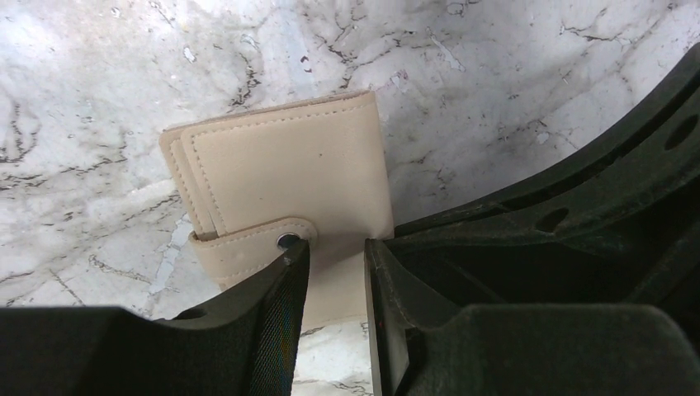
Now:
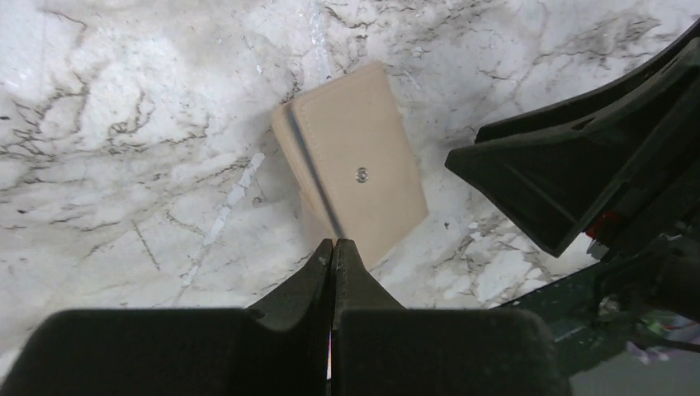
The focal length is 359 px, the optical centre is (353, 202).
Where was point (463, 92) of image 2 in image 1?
[533, 67]
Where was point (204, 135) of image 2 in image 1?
[123, 159]
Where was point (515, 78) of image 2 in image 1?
[629, 36]
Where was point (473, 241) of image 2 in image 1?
hidden
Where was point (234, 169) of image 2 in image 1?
[174, 201]
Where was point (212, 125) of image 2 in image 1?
[132, 144]
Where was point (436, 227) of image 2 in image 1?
hidden
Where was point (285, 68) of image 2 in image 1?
[231, 49]
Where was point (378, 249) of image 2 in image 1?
hidden
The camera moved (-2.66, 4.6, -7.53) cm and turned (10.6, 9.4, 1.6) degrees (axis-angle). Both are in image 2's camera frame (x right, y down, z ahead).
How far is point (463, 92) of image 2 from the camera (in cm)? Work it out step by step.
Same point in image 1: (533, 67)
Lens distortion: small
With the camera's turn undone = (533, 67) rotated by (-10.6, -9.4, -1.6) degrees = (455, 141)
Disparity in y = 141 − 92 = 49 px
Pixels from centre = 141 − 202 = -61 px
Depth = (focal length × move down − pixels from centre × move ahead) ÷ disparity = (359 × 4.6 − (-61) × (-7.53)) ÷ 49 = (1651.4 − 459.33) ÷ 49 = 1192.07 ÷ 49 = 24.3 cm
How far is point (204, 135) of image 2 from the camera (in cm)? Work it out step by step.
Same point in image 1: (123, 159)
Lens distortion: small
With the camera's turn undone = (123, 159) rotated by (-10.6, -9.4, -1.6) degrees = (30, 233)
Disparity in x = 30 − 204 = -174 px
Pixels from centre = 30 − 353 = -323 px
Depth = (focal length × move right − pixels from centre × move ahead) ÷ disparity = (359 × (-2.66) − (-323) × (-7.53)) ÷ (-174) = (-954.94 − 2432.19) ÷ (-174) = -3387.13 ÷ (-174) = 19.5 cm
